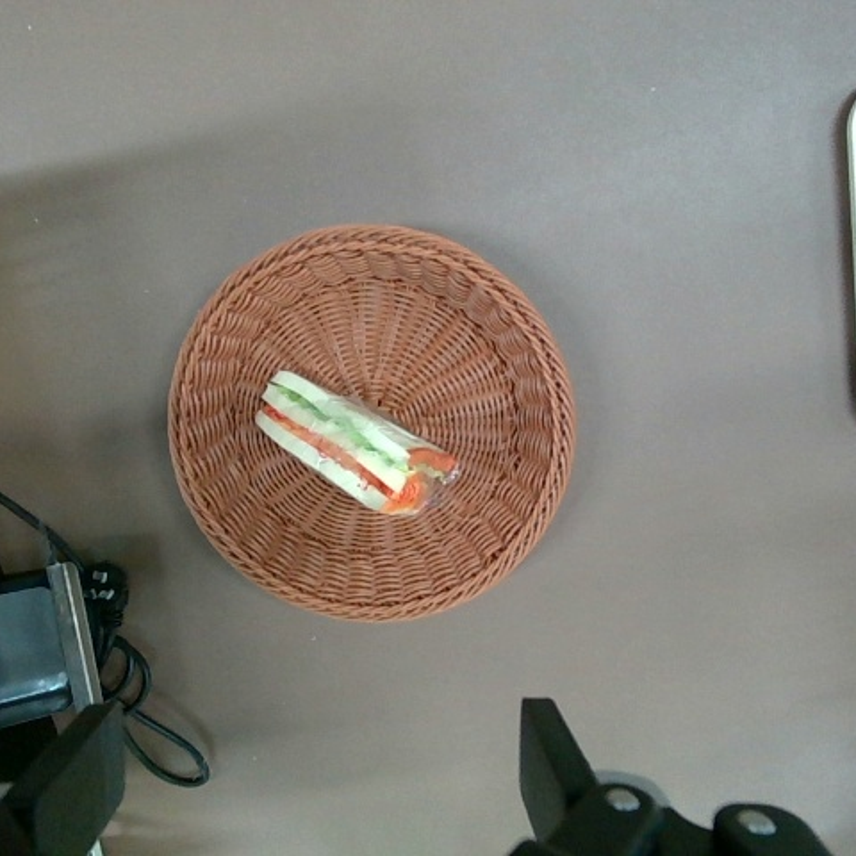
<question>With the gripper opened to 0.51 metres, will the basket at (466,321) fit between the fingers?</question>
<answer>Yes</answer>
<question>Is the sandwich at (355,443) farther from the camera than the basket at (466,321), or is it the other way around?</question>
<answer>The basket</answer>
